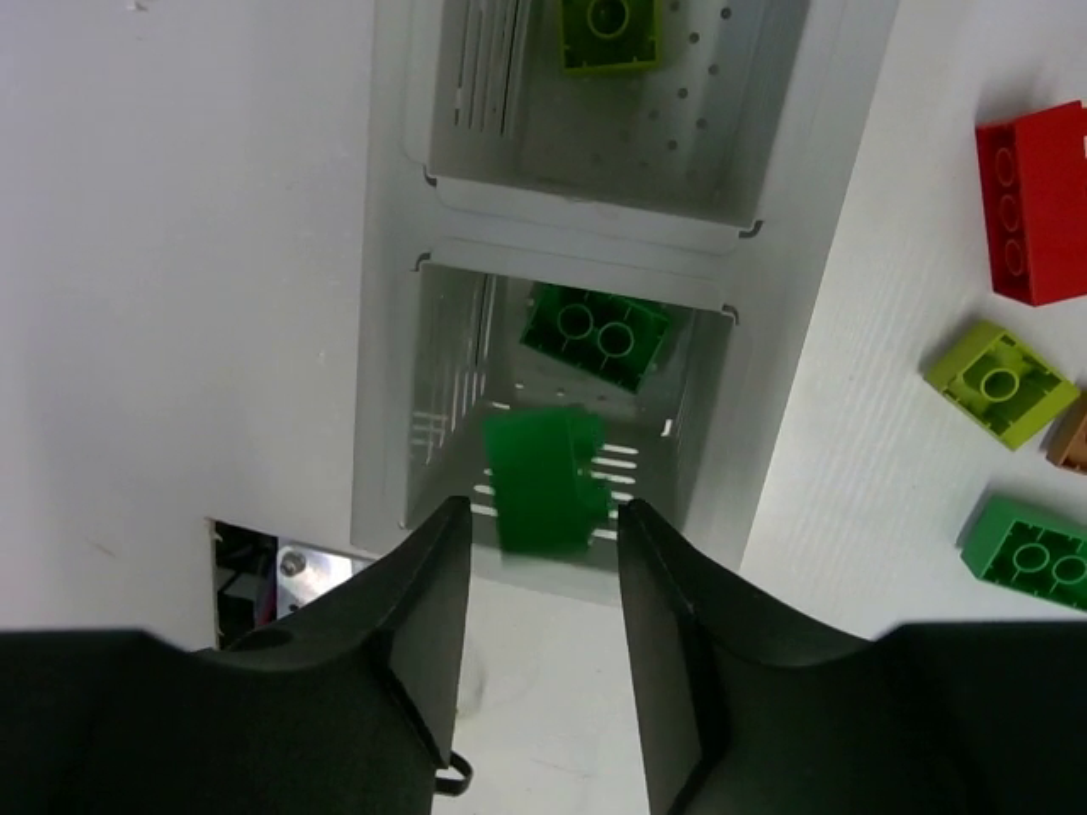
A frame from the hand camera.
Measure longest side of the dark green brick at pixel 544,481. A rough figure will do.
Answer:
Around 3cm long.
Compare the lime brick at pixel 607,28 with the white box at pixel 799,340: which one is closer to the camera?
Answer:
Pretty sure it's the white box.
Confirm or deny: the dark green brick at pixel 544,481 is wider than 1.3cm.
Answer:
Yes.
